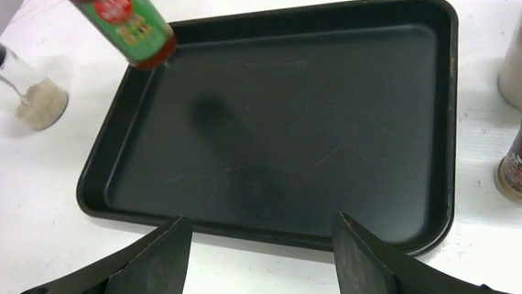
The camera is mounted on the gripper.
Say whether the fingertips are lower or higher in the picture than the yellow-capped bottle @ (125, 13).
Lower.

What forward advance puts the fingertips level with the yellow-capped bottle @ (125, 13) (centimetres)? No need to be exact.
21 centimetres.

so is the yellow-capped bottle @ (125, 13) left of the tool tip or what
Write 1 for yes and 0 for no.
1

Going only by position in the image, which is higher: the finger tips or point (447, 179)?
Point (447, 179).

